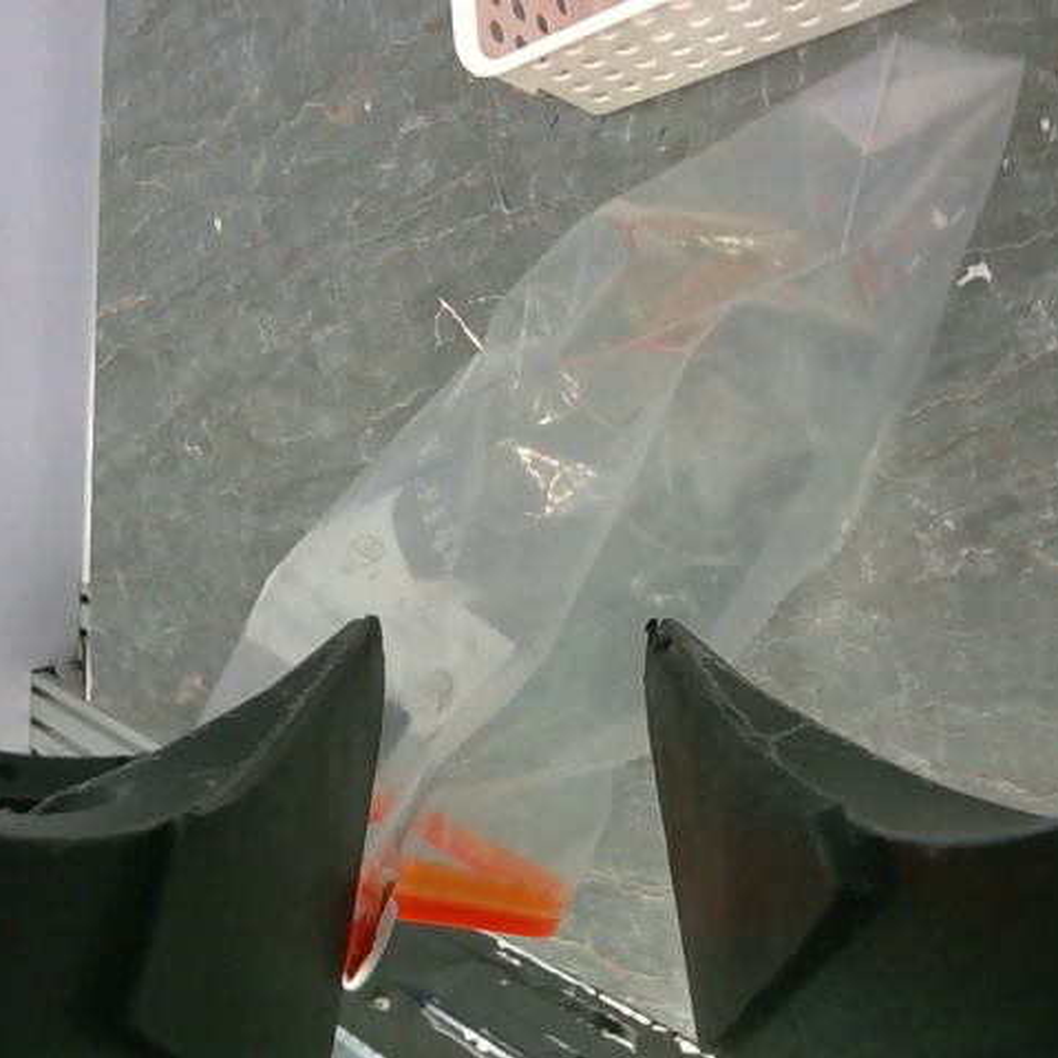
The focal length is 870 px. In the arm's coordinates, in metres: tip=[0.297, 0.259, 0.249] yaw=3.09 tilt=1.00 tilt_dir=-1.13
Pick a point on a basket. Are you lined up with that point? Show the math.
Basket: pixel (604, 56)
Going straight down, the gripper lands at: (866, 549)
Offset right in the picture ≈ -0.084 m
Offset up in the picture ≈ 0.189 m
Picture right, in the arm's axes = (cos(yaw), sin(yaw)) = (cos(3.09), sin(3.09)) = (-0.999, 0.052)
Picture up, in the arm's axes = (-sin(yaw), cos(yaw)) = (-0.052, -0.999)
Move = offset right · picture right + offset up · picture up = -0.084 · (-0.999, 0.052) + 0.189 · (-0.052, -0.999) = (0.074, -0.193) m
Target = tip + move = (0.297, 0.259) + (0.074, -0.193) = (0.371, 0.066) m
Length of the move = √(0.074² + (-0.193)²) = 0.207 m
Lined up (within 0.02 m)? 0.207 ≥ 0.02, so no
